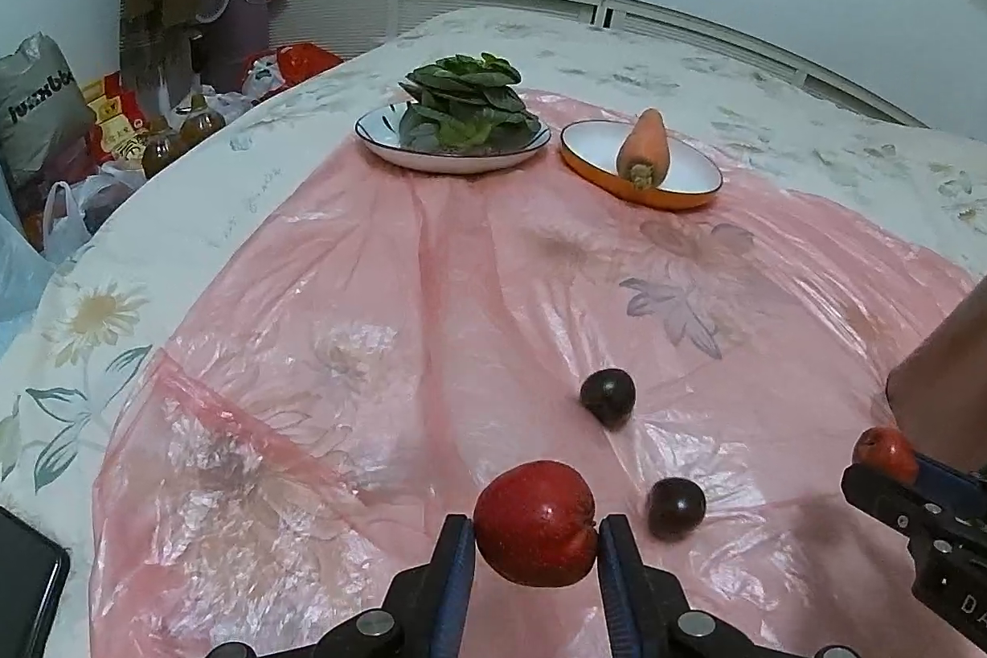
### Would someone who claims the carrot lies right of the image centre be mistaken?
(A) no
(B) yes
(A)

### Which of the carrot or the red apple leaves more empty space between itself and the bottom of the image?
(A) the carrot
(B) the red apple
(A)

